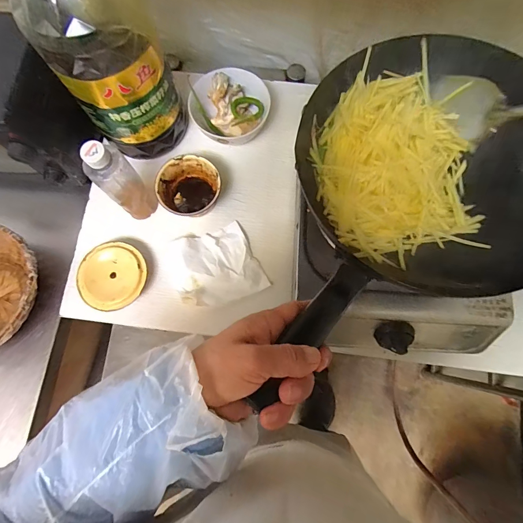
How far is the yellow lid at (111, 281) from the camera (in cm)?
55.3
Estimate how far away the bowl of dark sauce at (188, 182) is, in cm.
58.0
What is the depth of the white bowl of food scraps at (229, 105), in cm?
60.6
